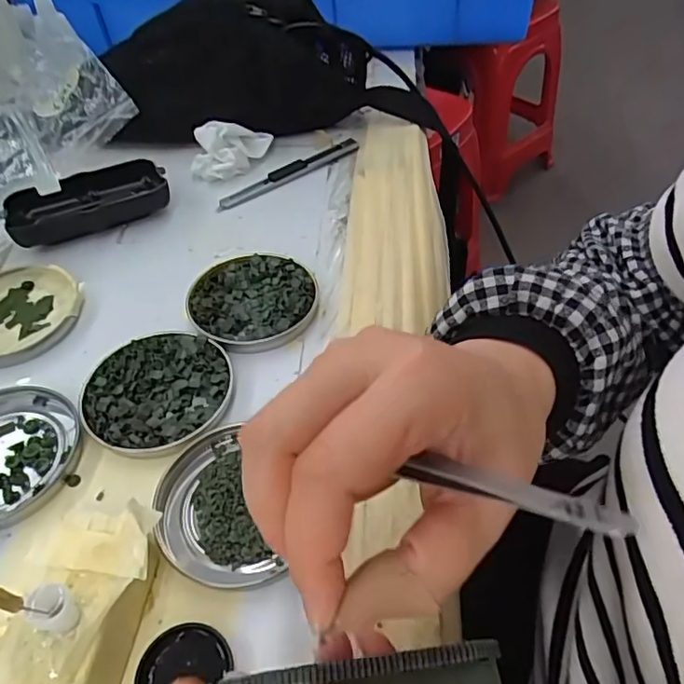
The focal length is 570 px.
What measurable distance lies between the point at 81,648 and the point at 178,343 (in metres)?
0.17

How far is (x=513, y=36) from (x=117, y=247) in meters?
0.48

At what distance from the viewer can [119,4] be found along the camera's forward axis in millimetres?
578

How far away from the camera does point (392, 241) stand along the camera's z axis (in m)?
0.39

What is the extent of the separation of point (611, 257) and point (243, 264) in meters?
0.22

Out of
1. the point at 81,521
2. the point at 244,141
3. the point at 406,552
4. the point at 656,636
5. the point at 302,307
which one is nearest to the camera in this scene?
the point at 406,552

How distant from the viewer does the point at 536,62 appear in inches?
66.99

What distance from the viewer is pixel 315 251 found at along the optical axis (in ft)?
1.29

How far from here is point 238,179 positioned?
453mm

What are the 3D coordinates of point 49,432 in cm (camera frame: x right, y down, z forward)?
(-15.3, 4.7, 29.8)

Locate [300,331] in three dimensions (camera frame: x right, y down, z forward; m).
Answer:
(-0.024, -0.006, 0.337)

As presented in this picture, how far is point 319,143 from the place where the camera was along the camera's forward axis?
0.50 meters

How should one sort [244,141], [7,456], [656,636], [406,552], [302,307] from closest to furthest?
1. [406,552]
2. [656,636]
3. [7,456]
4. [302,307]
5. [244,141]

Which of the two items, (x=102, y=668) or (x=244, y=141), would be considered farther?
(x=244, y=141)

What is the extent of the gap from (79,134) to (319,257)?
0.24 m

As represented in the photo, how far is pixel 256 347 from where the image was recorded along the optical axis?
32.8cm

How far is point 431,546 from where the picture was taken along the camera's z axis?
0.533 ft

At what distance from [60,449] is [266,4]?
374mm

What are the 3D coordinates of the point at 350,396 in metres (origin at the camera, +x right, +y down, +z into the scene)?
(0.003, 0.016, 0.164)

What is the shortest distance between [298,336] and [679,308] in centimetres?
21.4

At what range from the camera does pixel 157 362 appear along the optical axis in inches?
12.62

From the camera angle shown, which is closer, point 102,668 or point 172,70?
point 102,668

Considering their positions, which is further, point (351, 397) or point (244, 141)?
point (244, 141)
